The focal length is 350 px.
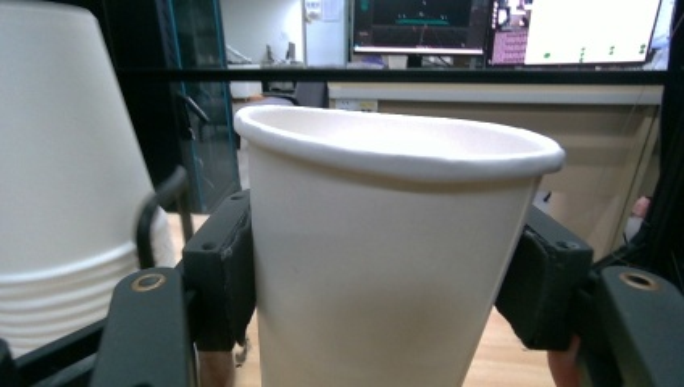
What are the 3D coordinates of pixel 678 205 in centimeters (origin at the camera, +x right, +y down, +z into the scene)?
(95.1, 3.2, 97.8)

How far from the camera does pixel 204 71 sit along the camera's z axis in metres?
1.053

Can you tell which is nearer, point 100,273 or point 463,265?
point 463,265

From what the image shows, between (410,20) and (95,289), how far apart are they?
5.577ft

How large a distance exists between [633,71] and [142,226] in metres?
1.186

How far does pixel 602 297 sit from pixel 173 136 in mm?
1491

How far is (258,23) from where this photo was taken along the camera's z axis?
4.843 m

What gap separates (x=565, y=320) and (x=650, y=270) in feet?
4.478

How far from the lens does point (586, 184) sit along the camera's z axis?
1.382 m

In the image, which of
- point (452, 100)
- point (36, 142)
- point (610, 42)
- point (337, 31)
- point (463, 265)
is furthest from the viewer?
point (337, 31)

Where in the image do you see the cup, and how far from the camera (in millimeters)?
[387,250], 57 millimeters

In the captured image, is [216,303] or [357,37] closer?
[216,303]

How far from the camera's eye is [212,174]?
173.6cm

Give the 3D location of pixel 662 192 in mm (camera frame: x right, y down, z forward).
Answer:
(925, -5, 998)

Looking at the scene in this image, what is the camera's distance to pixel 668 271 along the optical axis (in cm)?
103.5

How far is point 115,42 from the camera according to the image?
3.892 ft

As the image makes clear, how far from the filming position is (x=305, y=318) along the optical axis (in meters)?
0.069

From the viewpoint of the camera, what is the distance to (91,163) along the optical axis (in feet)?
0.434
